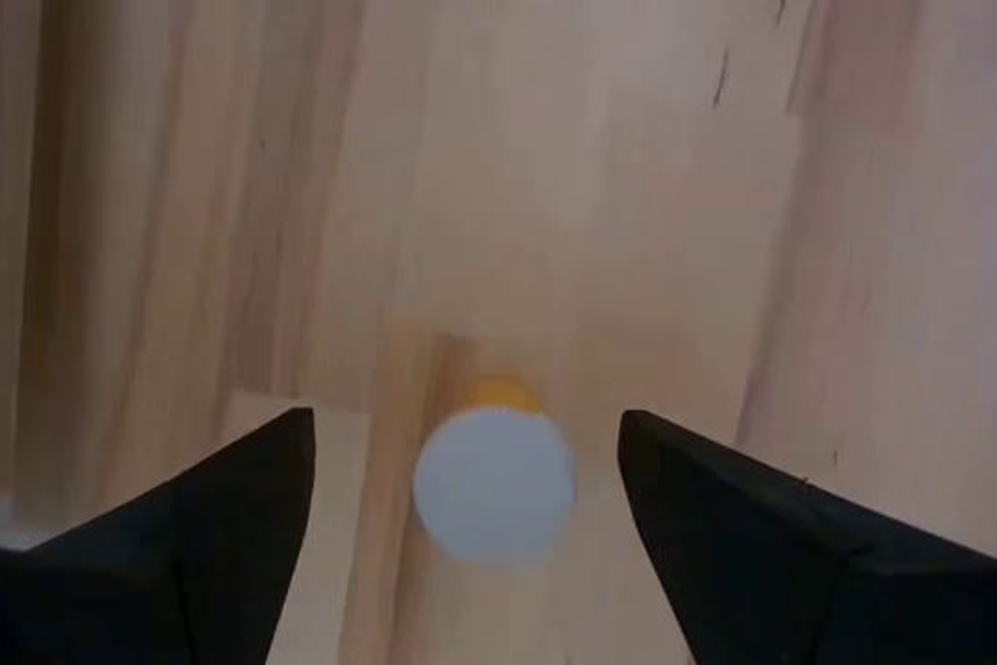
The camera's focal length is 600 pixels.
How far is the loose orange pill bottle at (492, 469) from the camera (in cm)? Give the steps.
Physical size: about 2.7 cm
Edges: (416, 469), (575, 469)
Size in pixels = 575 - 416 = 159 px
Depth = focal length * physical size / size in pixels = 600 * 2.7 / 159 = 10.2 cm
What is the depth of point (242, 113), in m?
0.164
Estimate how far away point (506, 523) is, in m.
0.102
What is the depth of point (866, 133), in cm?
14.4
